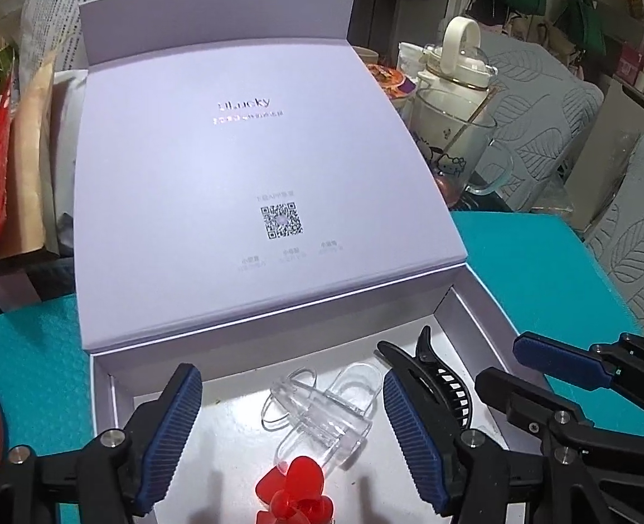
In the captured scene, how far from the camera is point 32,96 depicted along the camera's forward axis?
6.12 inches

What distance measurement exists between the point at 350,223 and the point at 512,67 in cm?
65.9

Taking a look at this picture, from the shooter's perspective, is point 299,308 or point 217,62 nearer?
point 299,308

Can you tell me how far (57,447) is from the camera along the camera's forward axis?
13.3 cm

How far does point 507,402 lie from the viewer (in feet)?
0.416

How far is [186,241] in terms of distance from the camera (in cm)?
15.9

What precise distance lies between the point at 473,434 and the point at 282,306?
0.108 meters

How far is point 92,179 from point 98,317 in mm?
80

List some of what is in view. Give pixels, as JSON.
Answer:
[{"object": "clear plastic clip", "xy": [323, 413]}]

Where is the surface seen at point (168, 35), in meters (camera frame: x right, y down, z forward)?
(-0.113, -0.178, 0.203)

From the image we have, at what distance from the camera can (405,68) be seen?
42.1cm

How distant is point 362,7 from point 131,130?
3.125 meters

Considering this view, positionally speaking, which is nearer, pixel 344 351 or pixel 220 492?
pixel 220 492

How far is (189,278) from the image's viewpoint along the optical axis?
0.501 feet

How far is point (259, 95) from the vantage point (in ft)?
0.679

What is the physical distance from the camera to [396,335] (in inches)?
8.76

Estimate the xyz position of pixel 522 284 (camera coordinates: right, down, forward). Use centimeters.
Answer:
(18.3, 1.8, 27.3)

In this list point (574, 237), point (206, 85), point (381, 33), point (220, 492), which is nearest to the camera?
point (220, 492)
